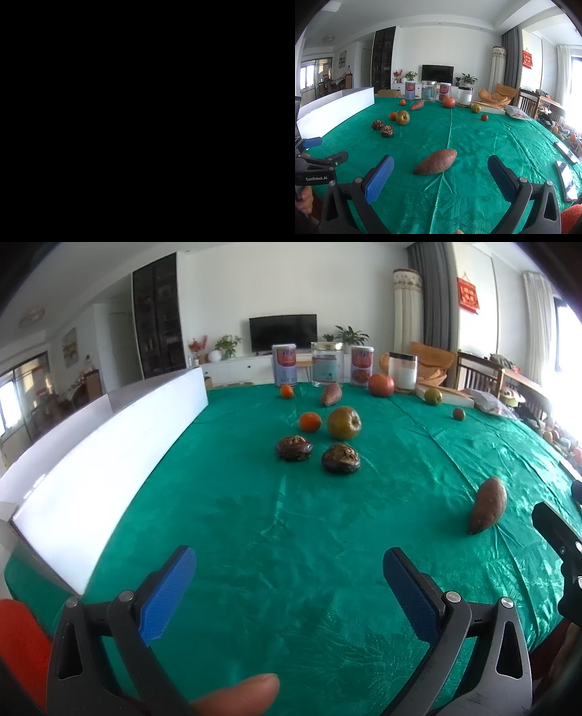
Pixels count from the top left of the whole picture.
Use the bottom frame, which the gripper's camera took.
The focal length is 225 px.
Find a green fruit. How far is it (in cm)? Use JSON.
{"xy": [433, 396], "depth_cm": 45.6}
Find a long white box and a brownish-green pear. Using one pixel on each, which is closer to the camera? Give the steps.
Long white box: pixel (109, 461), depth ≈ 18.5 cm
Brownish-green pear: pixel (344, 423), depth ≈ 29.0 cm
Comparison: 18.5 < 29.0
Answer: long white box
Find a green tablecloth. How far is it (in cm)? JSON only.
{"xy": [291, 532], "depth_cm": 18.5}
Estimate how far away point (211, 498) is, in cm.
22.5
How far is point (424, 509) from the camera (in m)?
0.195
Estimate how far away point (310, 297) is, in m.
2.174
